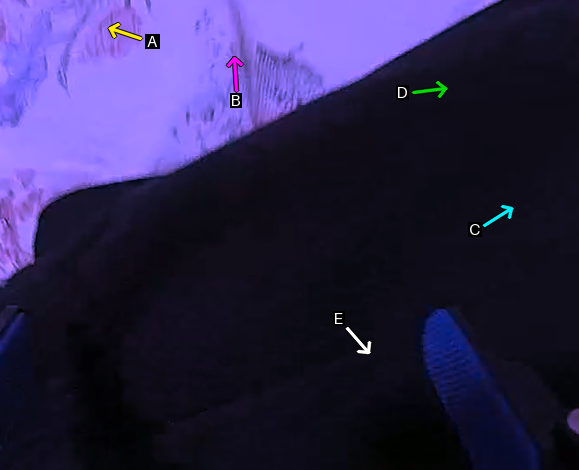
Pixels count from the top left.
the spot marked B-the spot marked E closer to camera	the spot marked E
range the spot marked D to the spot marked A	0.254 metres
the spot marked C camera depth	0.153 metres
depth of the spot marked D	0.169 metres
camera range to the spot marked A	0.333 metres
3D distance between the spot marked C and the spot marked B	0.194 metres
